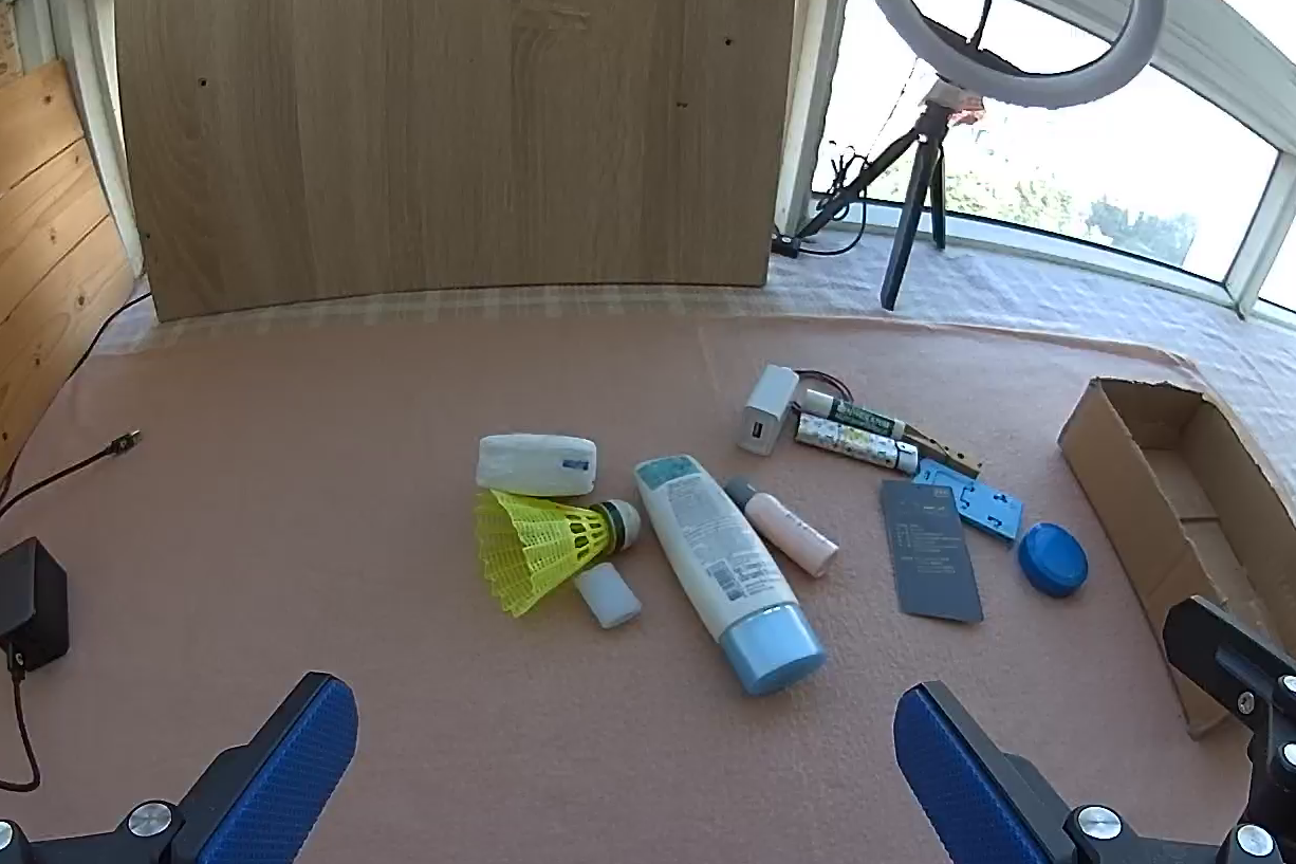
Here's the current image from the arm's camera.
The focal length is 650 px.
> If the image were rotated 180 degrees in its own plane, which side of the small pink bottle seen at (783, 526) would the blue round lid be on, left or right?
left
> After swapping the positions of the white pouch and the grey card seen at (931, 550) in an editor, which side of the grey card seen at (931, 550) is the white pouch on, left or right?
right
> If the small pink bottle seen at (783, 526) were nudged slightly to the right from the camera's view, would the small pink bottle seen at (783, 526) and the yellow shuttlecock end up closer together or further apart?
further apart
> Sweeping a sheet leftward across the whole view, which ends up covered first: the yellow shuttlecock or the blue round lid?
the blue round lid
> If a strip of tape covers one side edge of the picture far enough to hide the white pouch but not the white charger, which edge is it on: left or right?
left
> A gripper sweeps horizontally across the image from the left edge to the right edge. Which does it pass first, the grey card seen at (931, 550) or the white-and-blue lotion tube?
the white-and-blue lotion tube
